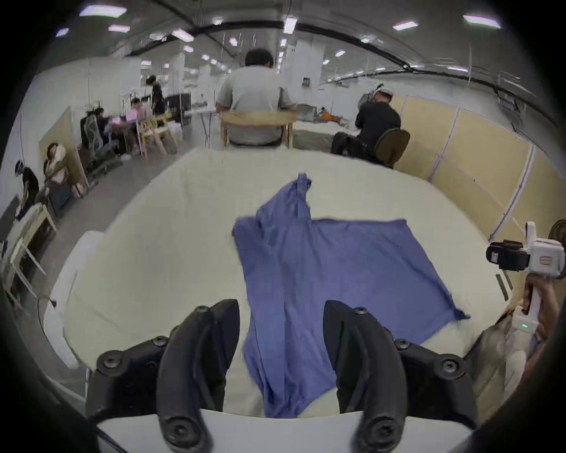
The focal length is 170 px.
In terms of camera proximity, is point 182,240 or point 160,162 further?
point 160,162

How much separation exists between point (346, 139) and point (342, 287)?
1712mm

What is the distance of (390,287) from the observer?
32.3 cm

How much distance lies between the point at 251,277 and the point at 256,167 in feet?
1.74

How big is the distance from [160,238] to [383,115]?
178.6 cm

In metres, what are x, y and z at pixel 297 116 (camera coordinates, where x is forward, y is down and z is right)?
(1.004, -0.773, 0.098)

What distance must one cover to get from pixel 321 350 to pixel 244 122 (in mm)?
1080

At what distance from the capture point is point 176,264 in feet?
1.03

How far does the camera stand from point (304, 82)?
440.5cm

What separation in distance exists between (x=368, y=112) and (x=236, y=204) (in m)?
1.52

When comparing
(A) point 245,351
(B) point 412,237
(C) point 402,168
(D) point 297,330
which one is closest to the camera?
(A) point 245,351

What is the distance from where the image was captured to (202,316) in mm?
74

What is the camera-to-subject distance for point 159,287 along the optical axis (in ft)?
0.88

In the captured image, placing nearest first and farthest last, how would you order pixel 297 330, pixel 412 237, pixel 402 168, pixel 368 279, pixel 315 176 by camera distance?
pixel 297 330
pixel 368 279
pixel 412 237
pixel 315 176
pixel 402 168

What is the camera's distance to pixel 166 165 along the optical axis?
1.88 m

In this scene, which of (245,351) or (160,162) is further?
(160,162)

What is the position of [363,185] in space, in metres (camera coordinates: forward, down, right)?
(0.705, -0.196, 0.369)

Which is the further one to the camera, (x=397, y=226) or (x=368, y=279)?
(x=397, y=226)

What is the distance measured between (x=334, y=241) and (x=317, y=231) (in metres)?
0.05

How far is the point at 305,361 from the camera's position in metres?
0.21

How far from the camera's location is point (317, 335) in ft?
0.81

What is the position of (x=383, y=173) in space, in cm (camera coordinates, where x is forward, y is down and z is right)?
(90.1, -33.7, 63.2)

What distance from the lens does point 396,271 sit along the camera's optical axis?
35.7cm
